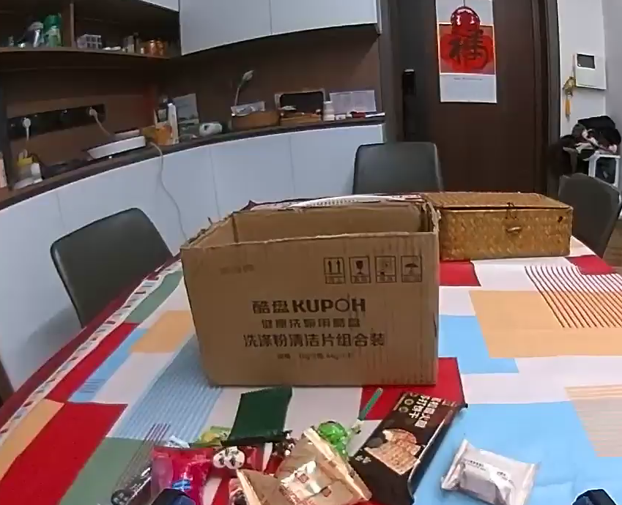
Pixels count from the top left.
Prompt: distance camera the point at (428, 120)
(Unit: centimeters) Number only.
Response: 248.9

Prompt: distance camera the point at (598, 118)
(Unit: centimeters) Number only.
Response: 200.8

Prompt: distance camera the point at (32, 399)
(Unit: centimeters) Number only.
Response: 46.3

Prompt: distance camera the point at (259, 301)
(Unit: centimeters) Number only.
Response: 39.6

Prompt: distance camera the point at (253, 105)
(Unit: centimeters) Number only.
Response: 244.2

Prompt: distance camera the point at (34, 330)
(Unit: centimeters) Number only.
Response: 108.6

